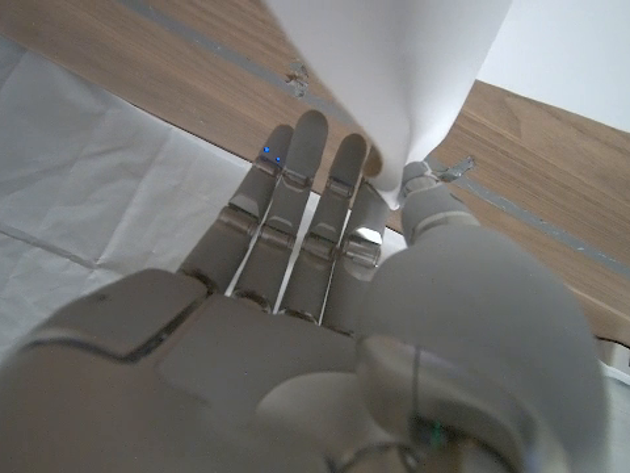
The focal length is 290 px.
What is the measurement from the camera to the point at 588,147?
7.83 inches

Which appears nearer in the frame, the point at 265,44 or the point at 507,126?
the point at 507,126

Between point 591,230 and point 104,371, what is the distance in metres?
0.379

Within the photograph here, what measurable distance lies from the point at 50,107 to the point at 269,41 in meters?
0.504

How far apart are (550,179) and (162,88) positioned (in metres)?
0.463

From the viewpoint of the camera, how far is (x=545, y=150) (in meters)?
0.217

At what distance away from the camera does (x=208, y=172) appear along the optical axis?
53.8cm

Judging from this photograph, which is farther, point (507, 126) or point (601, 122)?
point (507, 126)

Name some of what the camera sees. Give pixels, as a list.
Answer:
- paper (397, 66)

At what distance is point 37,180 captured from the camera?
1.613 ft

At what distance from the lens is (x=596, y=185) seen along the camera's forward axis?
225mm

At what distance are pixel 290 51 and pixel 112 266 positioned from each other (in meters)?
0.438

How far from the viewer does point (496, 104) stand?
201 mm

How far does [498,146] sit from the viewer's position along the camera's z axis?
0.768 feet

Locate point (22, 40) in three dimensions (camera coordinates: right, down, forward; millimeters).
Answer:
(-460, -285, 473)

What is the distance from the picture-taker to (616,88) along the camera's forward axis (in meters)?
0.157

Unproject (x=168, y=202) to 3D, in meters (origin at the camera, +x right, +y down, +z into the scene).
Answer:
(-0.259, -0.054, 0.520)

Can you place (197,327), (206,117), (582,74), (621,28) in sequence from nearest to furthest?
(197,327)
(621,28)
(582,74)
(206,117)
